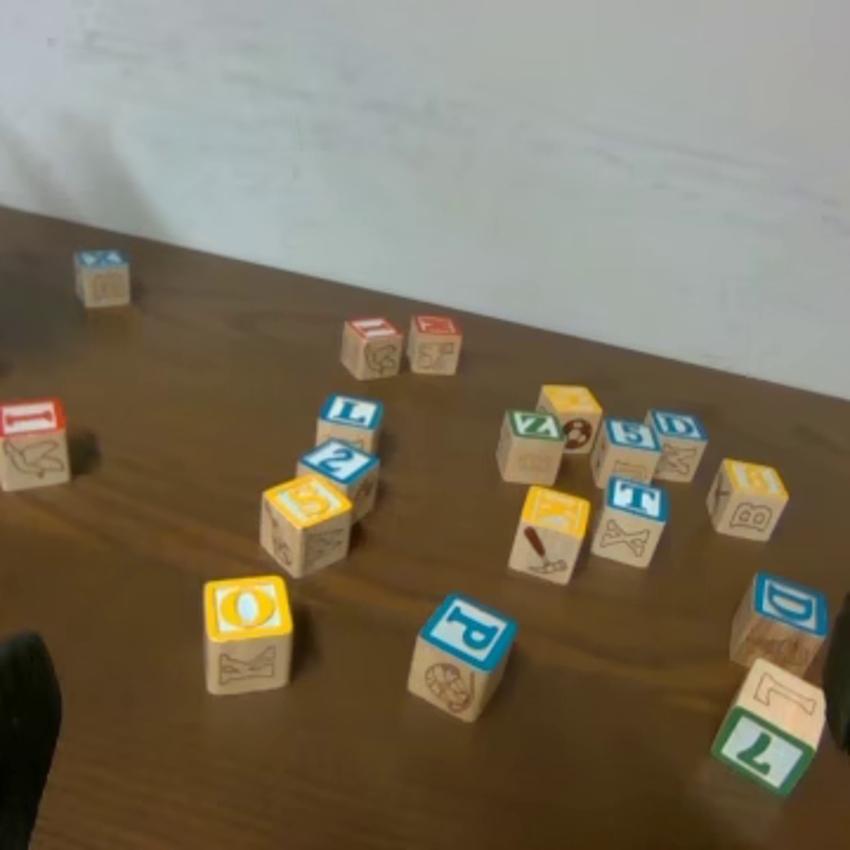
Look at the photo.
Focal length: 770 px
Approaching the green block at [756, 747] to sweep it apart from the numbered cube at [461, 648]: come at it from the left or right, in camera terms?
Left
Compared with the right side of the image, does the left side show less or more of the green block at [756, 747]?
Less
